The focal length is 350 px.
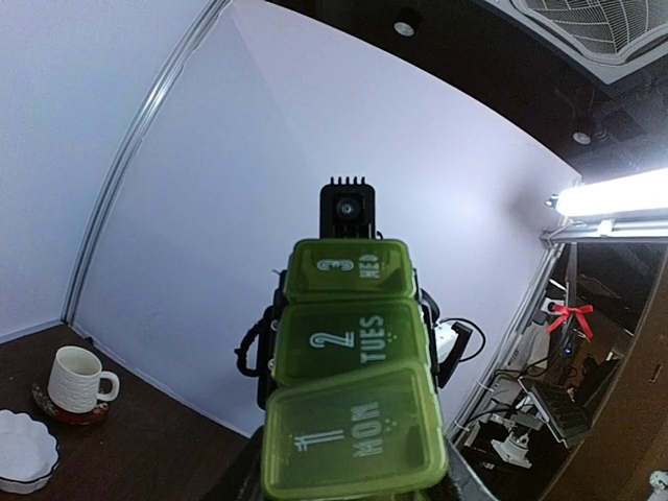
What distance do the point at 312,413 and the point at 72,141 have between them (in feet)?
2.555

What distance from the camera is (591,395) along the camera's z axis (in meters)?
2.412

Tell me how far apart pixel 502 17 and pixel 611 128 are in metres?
1.272

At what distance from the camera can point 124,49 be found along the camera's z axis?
0.552m

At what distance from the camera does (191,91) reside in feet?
2.438

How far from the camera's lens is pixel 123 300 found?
29.84 inches

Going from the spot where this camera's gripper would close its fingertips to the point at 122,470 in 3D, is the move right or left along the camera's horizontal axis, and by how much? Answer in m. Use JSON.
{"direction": "left", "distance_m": 0.360}

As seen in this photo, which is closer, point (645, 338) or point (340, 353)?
point (340, 353)

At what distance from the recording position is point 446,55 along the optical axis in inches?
89.33

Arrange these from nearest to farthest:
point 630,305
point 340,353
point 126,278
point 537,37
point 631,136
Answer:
point 340,353, point 126,278, point 537,37, point 631,136, point 630,305

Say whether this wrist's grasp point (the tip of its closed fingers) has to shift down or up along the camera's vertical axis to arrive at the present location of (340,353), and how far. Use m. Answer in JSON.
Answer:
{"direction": "up", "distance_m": 0.030}

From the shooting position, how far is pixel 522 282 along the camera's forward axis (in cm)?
76.5

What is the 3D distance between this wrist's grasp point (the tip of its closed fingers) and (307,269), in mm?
54

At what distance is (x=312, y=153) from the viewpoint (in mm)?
751

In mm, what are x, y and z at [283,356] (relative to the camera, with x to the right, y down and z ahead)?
(-15, 25, 88)

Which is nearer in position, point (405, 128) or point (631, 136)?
point (405, 128)

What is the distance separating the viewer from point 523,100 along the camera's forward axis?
2.329 m

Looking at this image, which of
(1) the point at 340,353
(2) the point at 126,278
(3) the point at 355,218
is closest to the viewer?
(1) the point at 340,353

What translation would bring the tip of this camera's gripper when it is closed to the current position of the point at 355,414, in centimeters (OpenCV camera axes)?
(0.1, -2.3, -2.8)

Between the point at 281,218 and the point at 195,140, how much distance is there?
0.287 metres

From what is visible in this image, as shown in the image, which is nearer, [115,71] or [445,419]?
[115,71]

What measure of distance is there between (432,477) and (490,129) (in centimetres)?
84.7

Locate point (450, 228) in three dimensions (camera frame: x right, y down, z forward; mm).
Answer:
(239, -74, 758)

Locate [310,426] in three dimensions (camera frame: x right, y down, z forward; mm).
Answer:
(-7, 33, 66)

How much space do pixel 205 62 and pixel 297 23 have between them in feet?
0.828

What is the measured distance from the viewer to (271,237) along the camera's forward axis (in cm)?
75.7

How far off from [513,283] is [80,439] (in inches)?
36.96
